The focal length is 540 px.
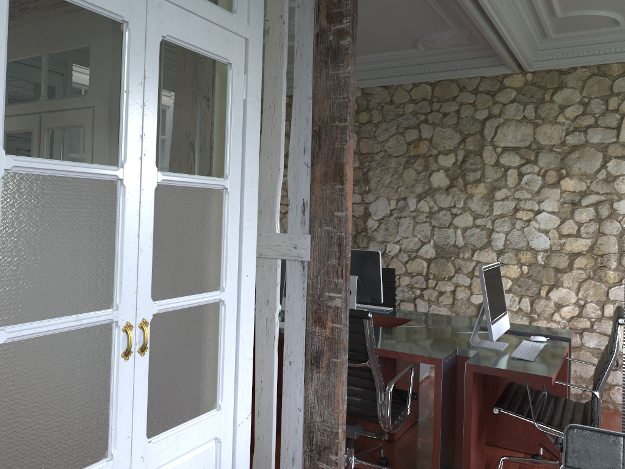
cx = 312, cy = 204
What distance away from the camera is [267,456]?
8.26ft

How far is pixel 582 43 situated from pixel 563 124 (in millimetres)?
664

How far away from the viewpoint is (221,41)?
203 centimetres

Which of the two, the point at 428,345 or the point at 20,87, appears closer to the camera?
the point at 20,87

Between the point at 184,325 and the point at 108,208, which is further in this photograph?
the point at 184,325

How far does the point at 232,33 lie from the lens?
2.09 meters

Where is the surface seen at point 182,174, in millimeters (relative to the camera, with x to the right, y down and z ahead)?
(-455, -104, 1888)

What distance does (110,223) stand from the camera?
64.1 inches

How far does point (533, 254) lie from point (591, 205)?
0.62 meters

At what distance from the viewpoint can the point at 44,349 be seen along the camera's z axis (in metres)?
1.45

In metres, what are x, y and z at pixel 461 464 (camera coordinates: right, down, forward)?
(0.86, 1.50, 3.12)

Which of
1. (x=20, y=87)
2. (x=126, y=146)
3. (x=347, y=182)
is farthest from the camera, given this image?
(x=347, y=182)

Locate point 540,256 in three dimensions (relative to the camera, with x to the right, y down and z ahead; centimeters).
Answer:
(195, 45, 462)

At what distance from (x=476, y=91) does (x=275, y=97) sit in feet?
9.67

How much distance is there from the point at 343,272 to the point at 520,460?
169cm

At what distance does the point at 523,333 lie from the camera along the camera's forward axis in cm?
366

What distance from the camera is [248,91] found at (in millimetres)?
2166

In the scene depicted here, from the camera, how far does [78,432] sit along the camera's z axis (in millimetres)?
1547

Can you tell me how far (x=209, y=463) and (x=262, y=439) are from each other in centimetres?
54

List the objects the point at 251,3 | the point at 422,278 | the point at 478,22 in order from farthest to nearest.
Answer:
1. the point at 422,278
2. the point at 478,22
3. the point at 251,3

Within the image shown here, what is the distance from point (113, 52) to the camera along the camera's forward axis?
163 centimetres

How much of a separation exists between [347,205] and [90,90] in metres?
1.18

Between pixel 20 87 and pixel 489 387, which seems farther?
pixel 489 387
